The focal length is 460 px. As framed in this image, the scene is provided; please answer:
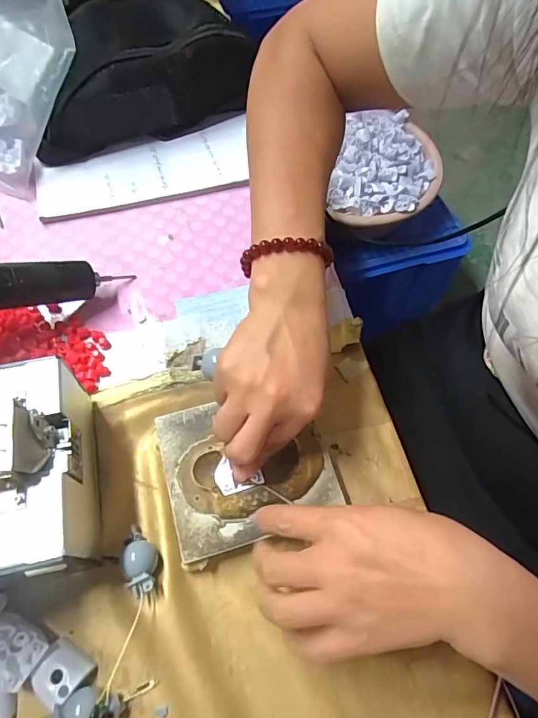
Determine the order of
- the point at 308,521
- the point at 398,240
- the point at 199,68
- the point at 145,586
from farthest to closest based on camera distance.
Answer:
the point at 398,240
the point at 199,68
the point at 145,586
the point at 308,521

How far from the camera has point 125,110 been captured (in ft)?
1.577

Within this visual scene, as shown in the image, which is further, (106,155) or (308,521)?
(106,155)

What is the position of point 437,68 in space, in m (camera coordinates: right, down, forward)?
(0.099, -0.170, 0.264)

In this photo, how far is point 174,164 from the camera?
1.634ft

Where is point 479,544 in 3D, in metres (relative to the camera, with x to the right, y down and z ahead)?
(0.107, 0.094, 0.232)

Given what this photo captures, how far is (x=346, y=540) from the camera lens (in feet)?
0.780

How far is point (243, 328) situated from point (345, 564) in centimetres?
14.9

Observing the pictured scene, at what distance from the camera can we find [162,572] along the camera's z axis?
0.314m

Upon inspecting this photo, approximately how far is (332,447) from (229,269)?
0.191 meters

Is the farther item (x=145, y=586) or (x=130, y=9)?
(x=130, y=9)

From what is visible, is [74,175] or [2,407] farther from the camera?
[74,175]

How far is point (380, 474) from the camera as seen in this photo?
0.358 metres

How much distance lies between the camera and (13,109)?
19.28 inches

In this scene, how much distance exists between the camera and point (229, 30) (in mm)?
488

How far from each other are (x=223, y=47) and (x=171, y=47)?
5.5cm

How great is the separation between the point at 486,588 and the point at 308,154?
0.904ft

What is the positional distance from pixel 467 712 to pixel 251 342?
0.272 metres

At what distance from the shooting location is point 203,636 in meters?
0.303

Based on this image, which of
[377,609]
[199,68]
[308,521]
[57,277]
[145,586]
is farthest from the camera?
[199,68]

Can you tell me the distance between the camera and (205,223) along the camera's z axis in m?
0.462

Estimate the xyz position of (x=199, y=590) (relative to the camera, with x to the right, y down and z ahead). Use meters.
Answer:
(-0.047, 0.157, 0.314)

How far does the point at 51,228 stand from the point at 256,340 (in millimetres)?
298
